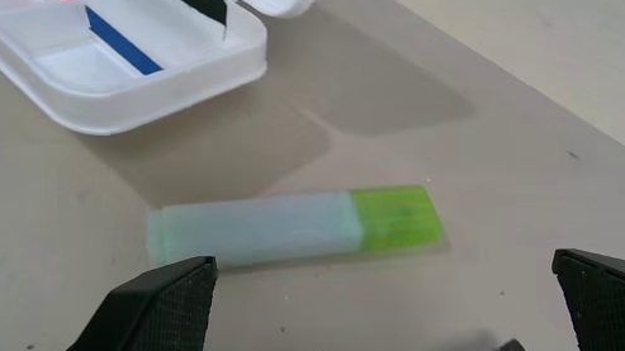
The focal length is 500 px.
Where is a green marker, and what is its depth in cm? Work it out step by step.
Location: (292, 229)
Edge pixels: (147, 242), (438, 216)
Size in pixels = sqrt((438 - 147)**2 + (242 - 216)**2) = 292 px
Actual size ~ 10.8 cm
Distance from the camera = focal length * actual size / size in pixels = 500 * 10.8 / 292 = 18.5 cm
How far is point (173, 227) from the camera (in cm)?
17.0
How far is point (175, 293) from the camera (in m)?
0.081
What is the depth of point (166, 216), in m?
0.173
